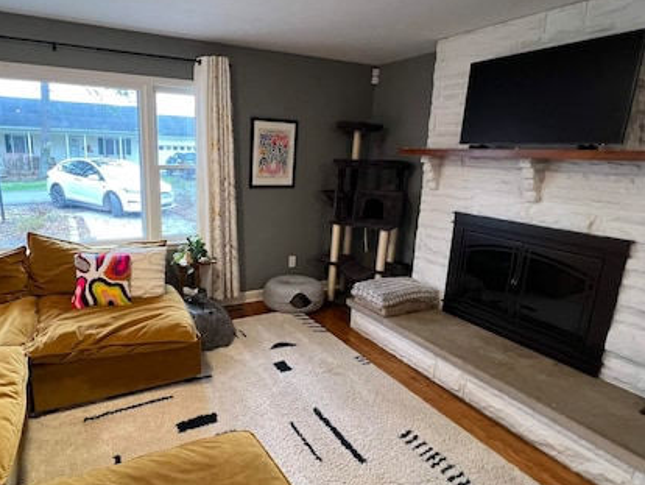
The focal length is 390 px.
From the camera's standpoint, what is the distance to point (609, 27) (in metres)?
2.40

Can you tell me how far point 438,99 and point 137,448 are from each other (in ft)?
10.4

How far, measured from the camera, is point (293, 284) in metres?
3.62

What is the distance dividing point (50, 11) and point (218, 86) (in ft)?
4.13

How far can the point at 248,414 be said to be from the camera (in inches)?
84.3

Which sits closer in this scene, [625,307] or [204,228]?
[625,307]

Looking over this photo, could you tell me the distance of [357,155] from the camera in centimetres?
387

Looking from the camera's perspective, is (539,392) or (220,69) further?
(220,69)

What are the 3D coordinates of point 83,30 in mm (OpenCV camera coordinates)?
(-1771, -1561, 2609)

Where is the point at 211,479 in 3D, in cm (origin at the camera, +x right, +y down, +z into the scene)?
(-35, 73, 116)

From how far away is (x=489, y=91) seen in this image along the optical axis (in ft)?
9.09

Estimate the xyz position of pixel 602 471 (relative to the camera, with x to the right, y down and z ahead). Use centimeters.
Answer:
(121, 102, 199)

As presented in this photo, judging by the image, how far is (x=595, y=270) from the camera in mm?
2526

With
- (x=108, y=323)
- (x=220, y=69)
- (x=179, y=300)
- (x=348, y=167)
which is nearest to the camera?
(x=108, y=323)

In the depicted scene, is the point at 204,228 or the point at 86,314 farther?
the point at 204,228

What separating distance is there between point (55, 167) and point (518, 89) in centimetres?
327

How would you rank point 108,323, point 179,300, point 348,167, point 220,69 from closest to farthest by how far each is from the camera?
point 108,323 → point 179,300 → point 220,69 → point 348,167

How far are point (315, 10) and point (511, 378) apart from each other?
8.08 ft

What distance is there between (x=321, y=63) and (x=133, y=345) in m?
3.00

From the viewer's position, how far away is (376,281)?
3.32 metres

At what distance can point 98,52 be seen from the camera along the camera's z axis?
2700mm

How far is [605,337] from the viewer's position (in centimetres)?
250

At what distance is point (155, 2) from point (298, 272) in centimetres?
269
